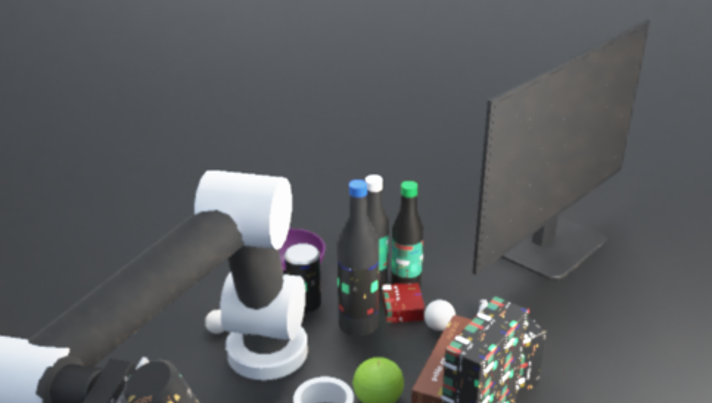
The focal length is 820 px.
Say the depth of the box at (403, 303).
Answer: 1.56m.
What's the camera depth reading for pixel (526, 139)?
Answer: 1.52m.
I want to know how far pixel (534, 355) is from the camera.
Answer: 1.36m.
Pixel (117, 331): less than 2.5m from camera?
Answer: Yes.
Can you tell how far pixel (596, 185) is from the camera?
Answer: 1.84m.
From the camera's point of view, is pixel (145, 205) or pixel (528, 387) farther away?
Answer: Pixel (145, 205).
